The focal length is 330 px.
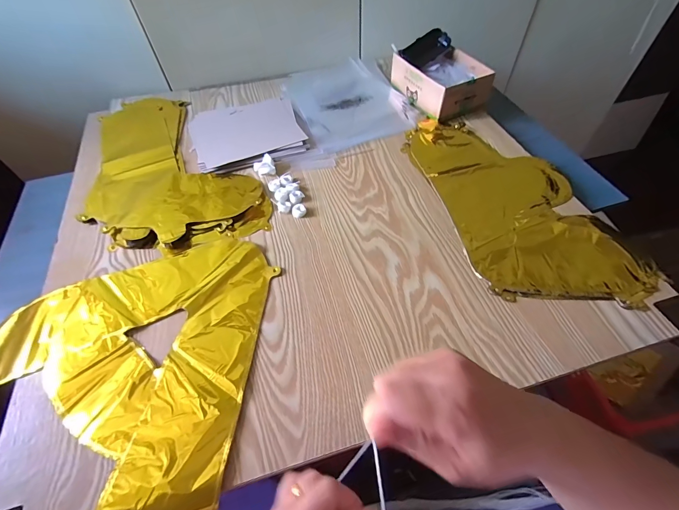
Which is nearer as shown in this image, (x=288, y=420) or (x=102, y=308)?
(x=288, y=420)

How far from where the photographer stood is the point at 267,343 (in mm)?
407

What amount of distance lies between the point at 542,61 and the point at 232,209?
67.84 inches

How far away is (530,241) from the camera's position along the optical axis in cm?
47.8

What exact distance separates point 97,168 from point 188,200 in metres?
0.219

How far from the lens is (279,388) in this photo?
14.77 inches

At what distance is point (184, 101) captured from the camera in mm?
761

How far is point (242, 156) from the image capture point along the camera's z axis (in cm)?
62.1

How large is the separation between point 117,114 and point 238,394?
2.257ft

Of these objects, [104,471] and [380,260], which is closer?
[104,471]

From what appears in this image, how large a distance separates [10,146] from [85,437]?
924 mm

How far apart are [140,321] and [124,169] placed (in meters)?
0.343

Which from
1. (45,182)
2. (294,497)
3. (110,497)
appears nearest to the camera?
(294,497)

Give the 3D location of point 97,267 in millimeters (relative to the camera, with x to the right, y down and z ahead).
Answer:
(-357, 18, 493)

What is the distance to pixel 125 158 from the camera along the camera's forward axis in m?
0.636

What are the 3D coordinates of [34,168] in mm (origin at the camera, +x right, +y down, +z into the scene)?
(-839, -238, 919)

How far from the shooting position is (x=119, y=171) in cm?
61.6

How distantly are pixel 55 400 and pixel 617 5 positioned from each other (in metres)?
1.946

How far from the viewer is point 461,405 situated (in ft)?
0.597

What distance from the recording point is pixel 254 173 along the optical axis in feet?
1.983

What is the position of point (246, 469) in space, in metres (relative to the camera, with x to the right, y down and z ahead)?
(-0.091, 0.210, 0.327)

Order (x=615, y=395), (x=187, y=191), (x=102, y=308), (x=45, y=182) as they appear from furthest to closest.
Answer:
(x=615, y=395)
(x=45, y=182)
(x=187, y=191)
(x=102, y=308)

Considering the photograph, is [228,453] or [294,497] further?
[228,453]
